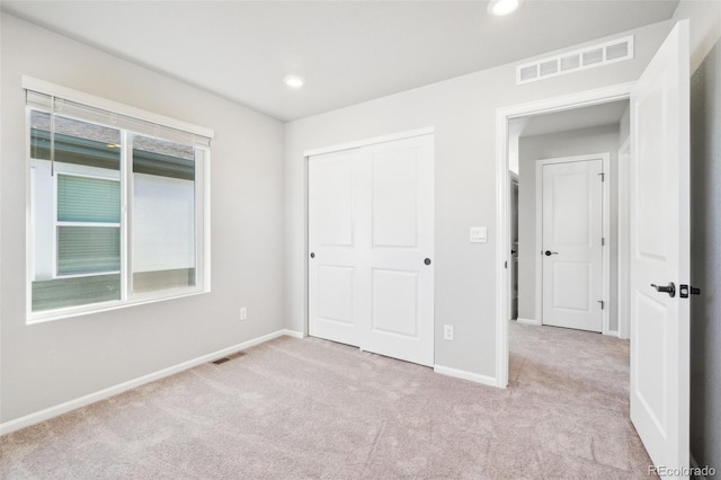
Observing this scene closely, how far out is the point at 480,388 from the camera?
2521 mm

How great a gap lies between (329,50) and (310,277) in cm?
230

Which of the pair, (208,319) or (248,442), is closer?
(248,442)

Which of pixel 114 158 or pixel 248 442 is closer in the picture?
pixel 248 442

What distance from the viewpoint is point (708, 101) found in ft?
5.04

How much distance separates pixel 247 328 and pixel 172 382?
90cm

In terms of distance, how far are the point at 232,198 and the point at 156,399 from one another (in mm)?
1805

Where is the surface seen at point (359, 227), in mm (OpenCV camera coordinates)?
(-6, -131, 3342)

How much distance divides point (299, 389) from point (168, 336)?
1.22 meters

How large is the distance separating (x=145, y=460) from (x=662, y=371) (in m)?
2.60

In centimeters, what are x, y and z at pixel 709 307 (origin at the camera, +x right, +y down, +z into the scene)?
(158, 30, 150)

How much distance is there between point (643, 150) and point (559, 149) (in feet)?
9.09

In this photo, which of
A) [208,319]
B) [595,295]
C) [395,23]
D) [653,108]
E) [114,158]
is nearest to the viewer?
[653,108]

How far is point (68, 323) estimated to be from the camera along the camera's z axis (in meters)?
2.21

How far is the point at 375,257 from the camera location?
3.25 meters

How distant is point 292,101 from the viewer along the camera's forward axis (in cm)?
323

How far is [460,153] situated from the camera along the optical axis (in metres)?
2.71

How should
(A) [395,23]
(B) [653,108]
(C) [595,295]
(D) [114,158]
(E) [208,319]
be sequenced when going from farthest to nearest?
(C) [595,295] > (E) [208,319] > (D) [114,158] > (A) [395,23] > (B) [653,108]

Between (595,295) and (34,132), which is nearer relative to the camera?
(34,132)

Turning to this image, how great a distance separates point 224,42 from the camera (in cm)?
223

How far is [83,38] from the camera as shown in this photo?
220cm

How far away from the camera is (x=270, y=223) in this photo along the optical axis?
3.71m

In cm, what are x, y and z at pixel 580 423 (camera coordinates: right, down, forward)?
(136, 113, 204)
